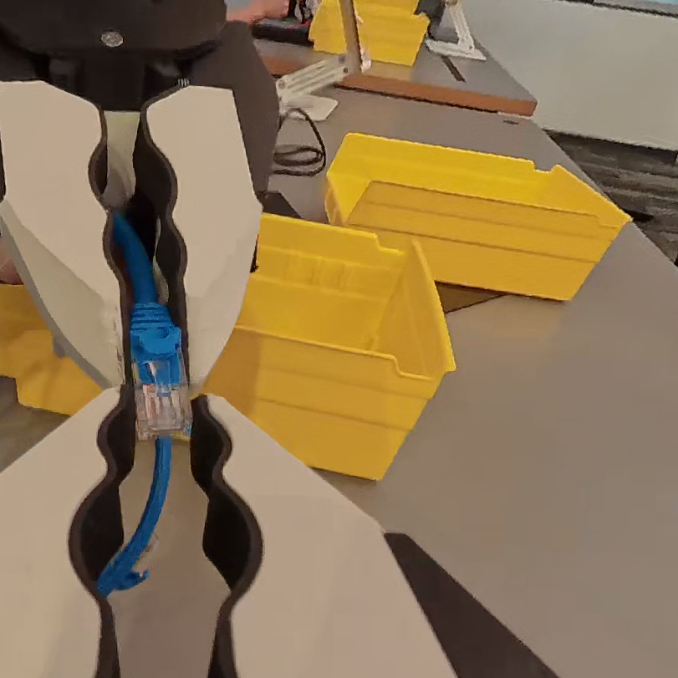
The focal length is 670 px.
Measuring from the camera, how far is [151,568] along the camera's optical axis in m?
0.35

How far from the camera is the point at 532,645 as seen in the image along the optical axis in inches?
15.46

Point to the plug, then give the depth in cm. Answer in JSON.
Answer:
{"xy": [160, 375], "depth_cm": 14.8}

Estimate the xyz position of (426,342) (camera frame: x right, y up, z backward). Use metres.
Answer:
(0.051, -0.009, -0.488)

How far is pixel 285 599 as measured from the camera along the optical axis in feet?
0.26

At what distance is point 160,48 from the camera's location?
0.20m

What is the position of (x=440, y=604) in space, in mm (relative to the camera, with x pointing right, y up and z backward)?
(12, -33, -84)

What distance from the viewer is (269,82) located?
0.703ft

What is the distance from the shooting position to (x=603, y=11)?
5031 mm

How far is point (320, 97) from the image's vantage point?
1.69 meters

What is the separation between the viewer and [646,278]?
1.03 metres
